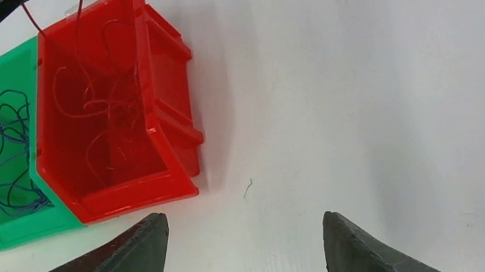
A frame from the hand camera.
Should the jaws be shifted right to match up with the red bin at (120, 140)? Reply YES or NO.

NO

how far ahead along the gripper direction is the red bin

0.191 m

